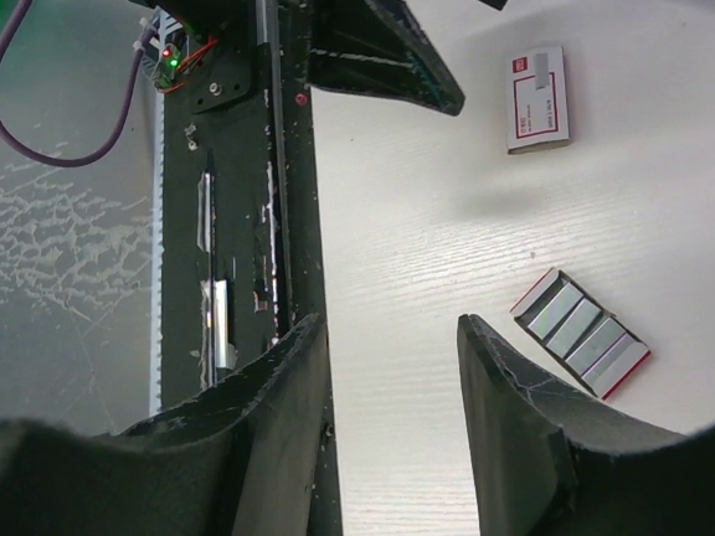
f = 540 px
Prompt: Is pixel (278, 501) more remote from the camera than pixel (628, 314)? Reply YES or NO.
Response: NO

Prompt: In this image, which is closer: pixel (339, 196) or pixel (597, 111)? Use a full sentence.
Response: Between pixel (339, 196) and pixel (597, 111), the one more in the foreground is pixel (597, 111).

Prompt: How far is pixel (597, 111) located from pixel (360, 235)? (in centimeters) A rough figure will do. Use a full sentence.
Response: The distance separating pixel (597, 111) and pixel (360, 235) is roughly 18 centimetres.

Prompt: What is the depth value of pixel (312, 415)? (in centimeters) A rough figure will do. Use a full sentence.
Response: From the lens, pixel (312, 415) is about 12 centimetres away.

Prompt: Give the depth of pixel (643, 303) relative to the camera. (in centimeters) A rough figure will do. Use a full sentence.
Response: The depth at pixel (643, 303) is 30 centimetres.

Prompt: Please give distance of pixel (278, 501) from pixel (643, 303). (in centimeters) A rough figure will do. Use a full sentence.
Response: The segment joining pixel (278, 501) and pixel (643, 303) has a length of 28 centimetres.

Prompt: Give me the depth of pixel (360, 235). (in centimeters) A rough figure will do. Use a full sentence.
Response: Along the camera's viewing axis, pixel (360, 235) is 39 centimetres out.

